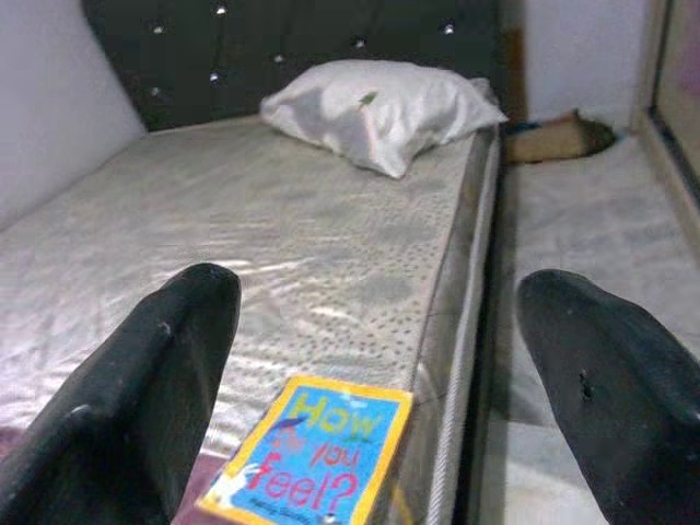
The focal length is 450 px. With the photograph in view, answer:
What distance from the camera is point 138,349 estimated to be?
65mm

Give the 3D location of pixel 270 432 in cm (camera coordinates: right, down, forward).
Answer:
(-8.3, 17.4, 45.4)

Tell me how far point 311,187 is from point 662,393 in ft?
3.034

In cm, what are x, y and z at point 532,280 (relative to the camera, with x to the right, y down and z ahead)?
(4.0, 0.4, 9.9)

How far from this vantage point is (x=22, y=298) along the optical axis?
90.5cm

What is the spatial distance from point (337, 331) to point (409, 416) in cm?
16.9

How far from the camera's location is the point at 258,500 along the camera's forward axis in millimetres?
385

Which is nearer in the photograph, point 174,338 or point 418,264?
point 174,338

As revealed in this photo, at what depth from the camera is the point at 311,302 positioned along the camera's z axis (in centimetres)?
64.1

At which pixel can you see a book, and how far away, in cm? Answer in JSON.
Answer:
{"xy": [311, 448], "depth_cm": 42.5}

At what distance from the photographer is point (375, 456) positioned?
402 mm

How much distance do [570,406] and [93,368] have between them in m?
0.080

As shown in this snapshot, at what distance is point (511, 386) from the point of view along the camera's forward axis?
2.974 feet

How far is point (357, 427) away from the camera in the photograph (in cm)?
43.7

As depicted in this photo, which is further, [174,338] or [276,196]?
[276,196]

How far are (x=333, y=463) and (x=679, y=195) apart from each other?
1263 millimetres

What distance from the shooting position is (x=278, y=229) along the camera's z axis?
842 millimetres

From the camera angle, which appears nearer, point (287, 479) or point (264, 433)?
point (287, 479)
